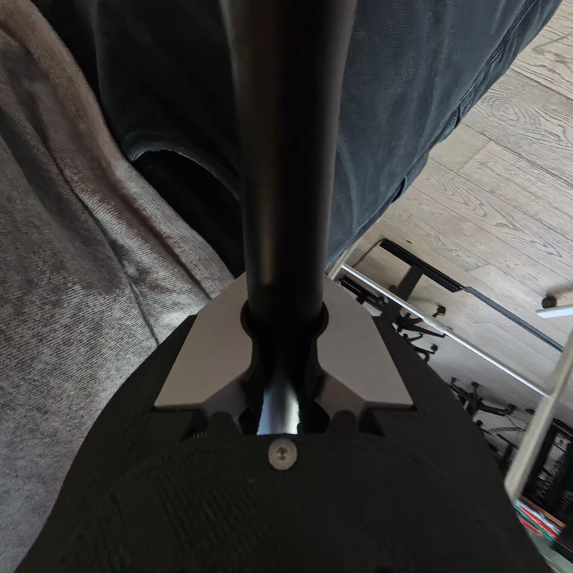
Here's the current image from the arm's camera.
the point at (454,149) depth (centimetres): 85.9
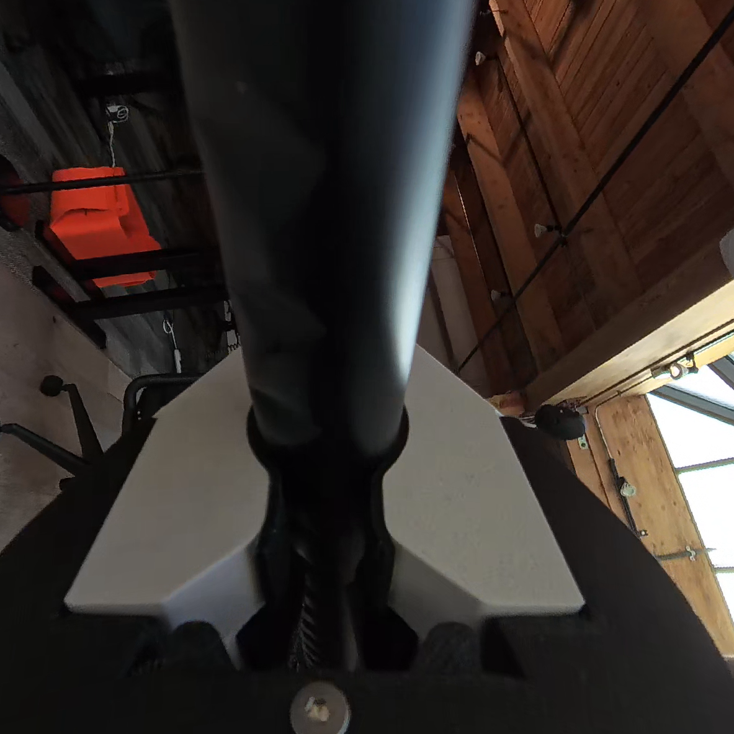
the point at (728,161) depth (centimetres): 266.7
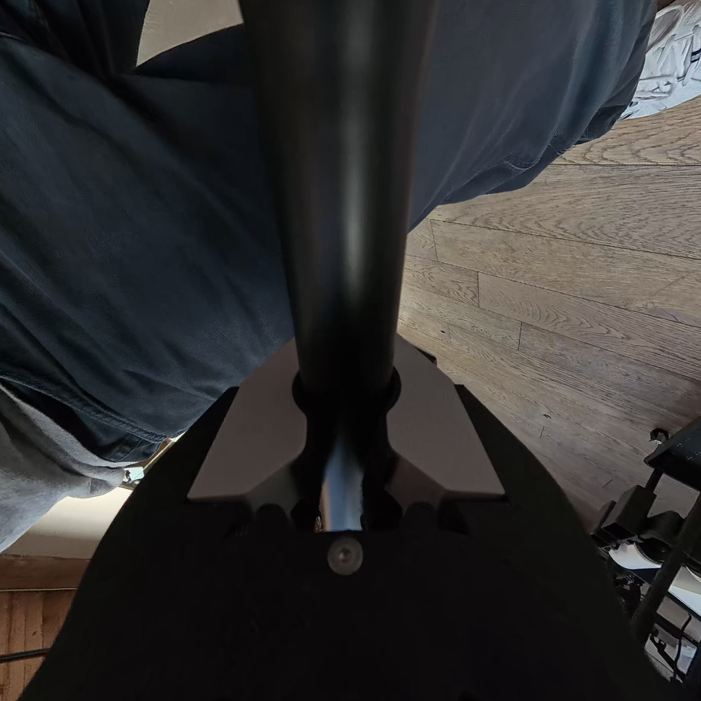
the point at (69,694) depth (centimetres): 3.7
